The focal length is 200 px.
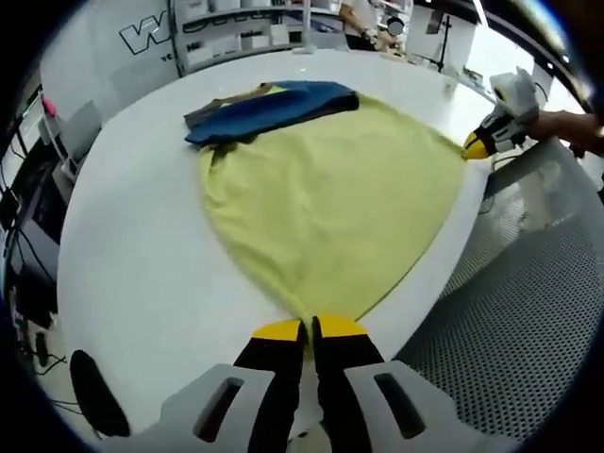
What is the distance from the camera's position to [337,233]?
6.23 inches

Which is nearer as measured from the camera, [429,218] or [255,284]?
[255,284]

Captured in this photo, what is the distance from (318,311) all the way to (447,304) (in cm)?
10.7

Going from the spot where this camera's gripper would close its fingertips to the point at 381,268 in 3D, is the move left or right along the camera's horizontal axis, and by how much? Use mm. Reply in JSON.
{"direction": "right", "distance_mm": 60}

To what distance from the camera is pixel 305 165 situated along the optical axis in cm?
20.1

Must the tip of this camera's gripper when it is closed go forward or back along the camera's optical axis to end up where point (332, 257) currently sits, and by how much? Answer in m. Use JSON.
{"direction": "forward", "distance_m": 0.023}

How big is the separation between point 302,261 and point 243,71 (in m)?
0.714

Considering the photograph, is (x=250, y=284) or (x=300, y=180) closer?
(x=250, y=284)

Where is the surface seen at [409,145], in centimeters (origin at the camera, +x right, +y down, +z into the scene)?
(14.5, -11.3, 23.8)

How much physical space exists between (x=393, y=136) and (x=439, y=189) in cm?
10.6

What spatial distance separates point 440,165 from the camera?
0.219 meters

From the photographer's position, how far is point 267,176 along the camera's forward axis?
19.3 centimetres

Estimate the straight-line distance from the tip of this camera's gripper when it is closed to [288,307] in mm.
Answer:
10

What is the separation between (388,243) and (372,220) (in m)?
0.025

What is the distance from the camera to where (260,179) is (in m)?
0.190

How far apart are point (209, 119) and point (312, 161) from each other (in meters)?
0.184

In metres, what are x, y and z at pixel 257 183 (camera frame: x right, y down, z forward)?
(-0.047, -0.041, 0.187)

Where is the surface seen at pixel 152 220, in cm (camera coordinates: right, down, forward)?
(-16.3, -0.6, 16.8)

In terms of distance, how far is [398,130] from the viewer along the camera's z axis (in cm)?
26.0

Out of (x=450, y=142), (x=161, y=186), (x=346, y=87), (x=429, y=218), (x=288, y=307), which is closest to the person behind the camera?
(x=288, y=307)

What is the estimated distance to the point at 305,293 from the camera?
0.434ft

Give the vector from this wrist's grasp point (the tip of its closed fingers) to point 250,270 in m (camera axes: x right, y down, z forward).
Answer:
(-0.038, -0.018, 0.017)

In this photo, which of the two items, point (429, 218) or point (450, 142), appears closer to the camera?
point (429, 218)

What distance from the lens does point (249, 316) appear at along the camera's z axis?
124 mm

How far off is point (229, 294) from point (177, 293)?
1.83 inches

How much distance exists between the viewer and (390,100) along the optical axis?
349 mm

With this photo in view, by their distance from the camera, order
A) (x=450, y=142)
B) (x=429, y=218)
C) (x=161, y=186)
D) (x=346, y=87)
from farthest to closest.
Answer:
(x=346, y=87), (x=450, y=142), (x=161, y=186), (x=429, y=218)
